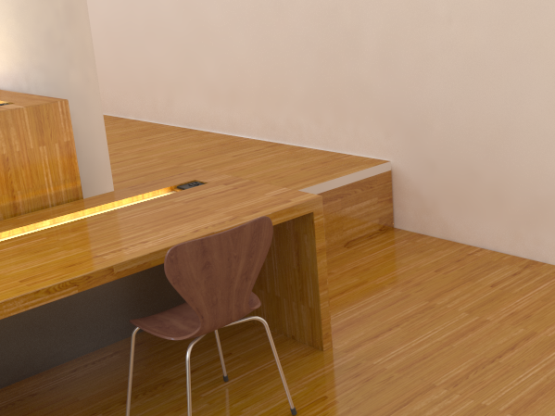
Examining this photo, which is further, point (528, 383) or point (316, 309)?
point (316, 309)

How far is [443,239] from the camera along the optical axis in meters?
4.21

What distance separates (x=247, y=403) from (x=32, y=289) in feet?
2.85

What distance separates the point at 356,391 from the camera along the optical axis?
9.20ft

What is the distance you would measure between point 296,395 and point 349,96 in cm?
211

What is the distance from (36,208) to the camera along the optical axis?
3.11 metres

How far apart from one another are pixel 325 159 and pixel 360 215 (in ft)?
1.38

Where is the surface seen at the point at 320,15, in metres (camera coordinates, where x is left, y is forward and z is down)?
(-0.24, 4.51, -1.06)

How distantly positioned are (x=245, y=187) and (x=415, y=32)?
1.42 metres

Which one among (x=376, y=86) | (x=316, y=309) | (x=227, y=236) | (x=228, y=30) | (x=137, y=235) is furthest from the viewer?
(x=228, y=30)

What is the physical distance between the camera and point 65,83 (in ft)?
11.7

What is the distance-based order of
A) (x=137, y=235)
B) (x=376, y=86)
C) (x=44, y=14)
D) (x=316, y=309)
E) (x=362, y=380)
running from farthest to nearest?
(x=376, y=86) → (x=44, y=14) → (x=316, y=309) → (x=362, y=380) → (x=137, y=235)

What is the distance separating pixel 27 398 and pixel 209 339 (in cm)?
71

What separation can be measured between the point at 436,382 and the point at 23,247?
1.44 metres

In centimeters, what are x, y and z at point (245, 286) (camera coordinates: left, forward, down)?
(10, 250, 24)

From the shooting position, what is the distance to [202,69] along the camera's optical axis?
17.9 ft

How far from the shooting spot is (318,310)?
121 inches

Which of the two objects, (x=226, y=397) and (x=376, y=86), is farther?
(x=376, y=86)

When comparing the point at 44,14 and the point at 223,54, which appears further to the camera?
the point at 223,54

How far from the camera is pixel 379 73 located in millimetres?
4284

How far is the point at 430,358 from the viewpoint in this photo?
2984 mm

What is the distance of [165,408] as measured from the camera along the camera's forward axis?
2.82 metres

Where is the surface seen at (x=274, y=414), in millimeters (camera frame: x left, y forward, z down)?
(8, 2711, 680)
